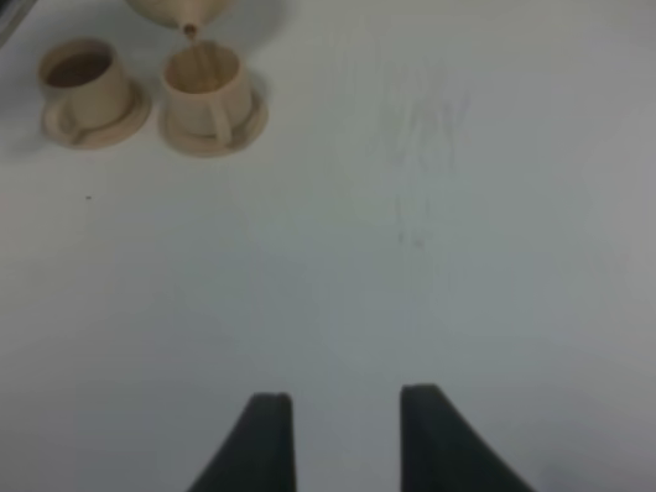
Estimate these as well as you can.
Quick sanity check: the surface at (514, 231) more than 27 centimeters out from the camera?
Yes.

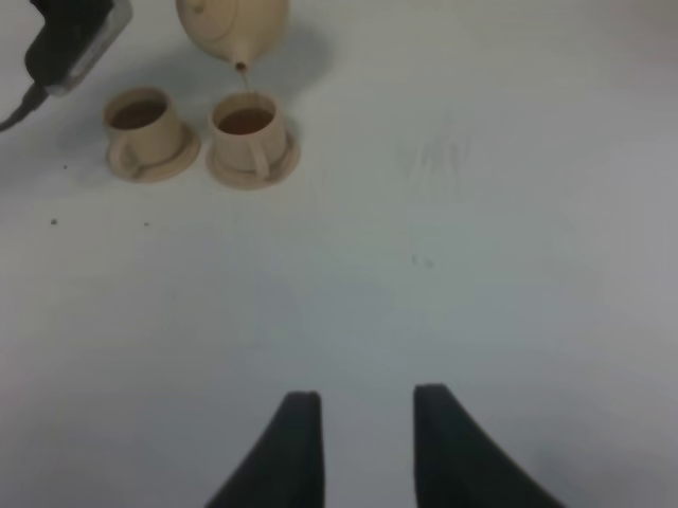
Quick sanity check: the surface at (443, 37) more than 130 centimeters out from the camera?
No.

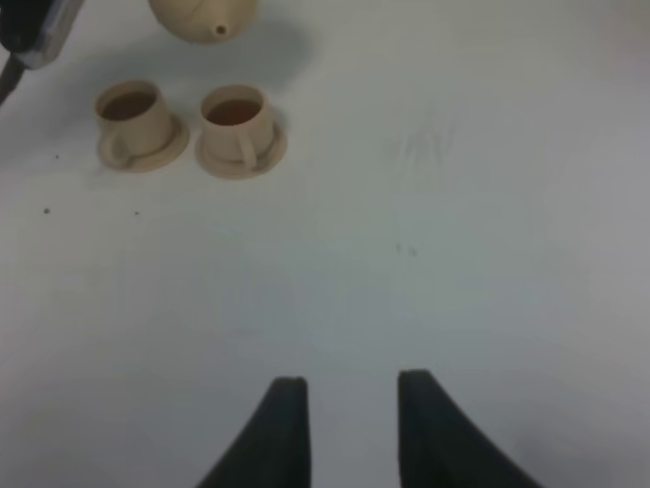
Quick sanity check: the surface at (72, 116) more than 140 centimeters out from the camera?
No.

